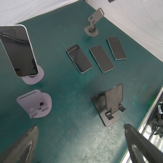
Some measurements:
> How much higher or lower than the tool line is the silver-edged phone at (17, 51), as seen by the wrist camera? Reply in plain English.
In end-effector coordinates, the vertical delta from the gripper's pointing axis to the silver-edged phone at (17, 51) is 35 mm up.
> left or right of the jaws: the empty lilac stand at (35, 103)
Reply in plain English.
Relative to my fingers, the empty lilac stand at (35, 103) is on my left.
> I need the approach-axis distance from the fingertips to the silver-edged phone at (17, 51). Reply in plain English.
The axial distance from the jaws to the silver-edged phone at (17, 51) is 209 mm.
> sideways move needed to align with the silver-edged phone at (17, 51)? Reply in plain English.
Centering the tool tip on the silver-edged phone at (17, 51) calls for a sideways translation of 186 mm left.
